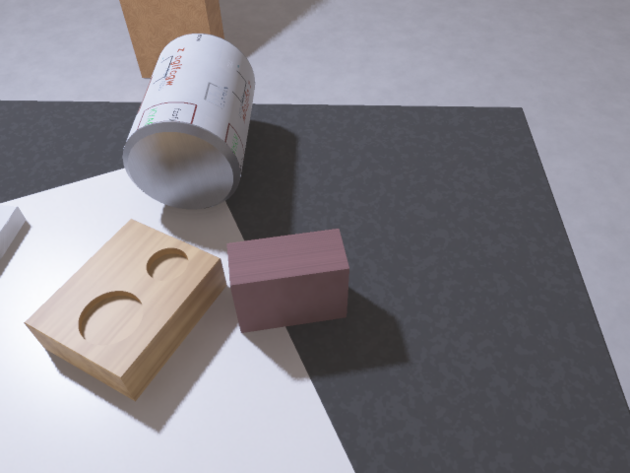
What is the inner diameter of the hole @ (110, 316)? About 34 mm
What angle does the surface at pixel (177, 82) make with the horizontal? About 5°
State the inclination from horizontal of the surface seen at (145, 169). About 90°
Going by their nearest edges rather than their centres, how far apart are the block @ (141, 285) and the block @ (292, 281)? About 9 mm
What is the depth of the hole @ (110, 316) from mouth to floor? About 5 mm
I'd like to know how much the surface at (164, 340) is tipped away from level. About 90°
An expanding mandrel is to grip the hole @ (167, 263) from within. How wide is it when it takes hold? About 24 mm
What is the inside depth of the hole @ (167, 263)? About 5 mm
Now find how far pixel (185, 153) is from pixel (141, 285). About 85 mm
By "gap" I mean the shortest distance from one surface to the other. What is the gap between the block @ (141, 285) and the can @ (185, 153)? About 29 mm
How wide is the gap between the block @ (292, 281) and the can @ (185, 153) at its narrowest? About 65 mm
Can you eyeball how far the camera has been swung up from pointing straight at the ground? About 41°
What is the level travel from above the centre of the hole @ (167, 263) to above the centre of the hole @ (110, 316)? About 42 mm
